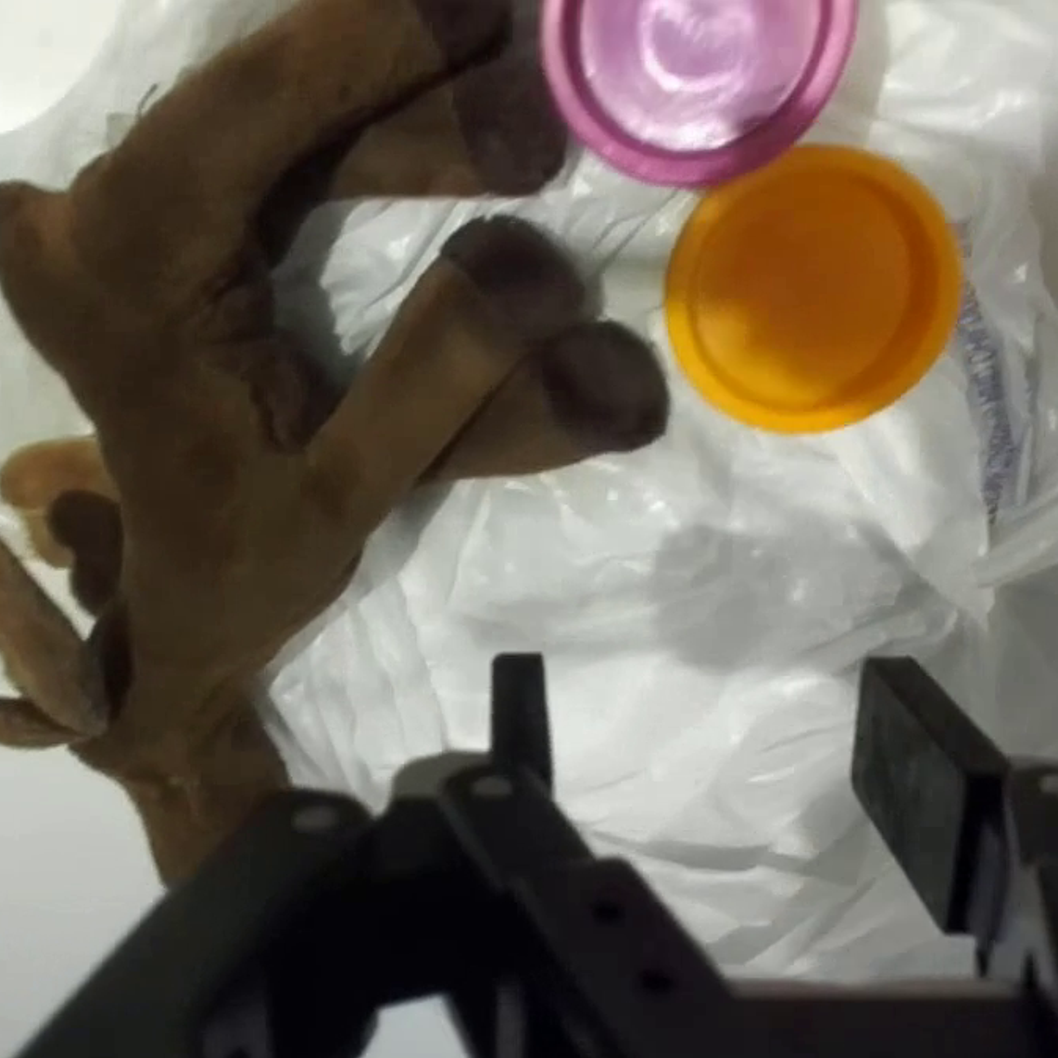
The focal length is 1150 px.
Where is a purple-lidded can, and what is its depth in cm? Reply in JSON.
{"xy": [690, 77], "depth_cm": 19.5}
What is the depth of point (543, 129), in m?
0.232
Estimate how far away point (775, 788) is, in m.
0.309
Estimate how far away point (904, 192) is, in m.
0.197
